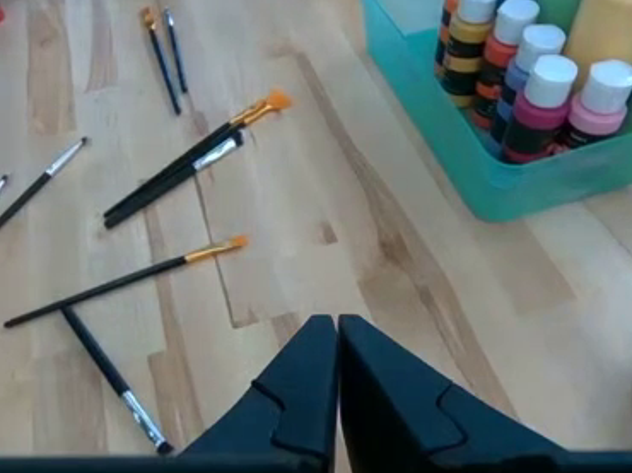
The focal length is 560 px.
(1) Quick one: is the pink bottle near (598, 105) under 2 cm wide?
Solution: No
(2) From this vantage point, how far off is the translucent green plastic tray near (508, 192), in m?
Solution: 0.362 m
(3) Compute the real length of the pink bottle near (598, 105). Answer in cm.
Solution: 5.1 cm
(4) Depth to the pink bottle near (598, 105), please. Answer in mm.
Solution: 333 mm
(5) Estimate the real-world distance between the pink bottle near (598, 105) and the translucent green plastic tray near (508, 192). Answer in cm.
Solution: 7.3 cm
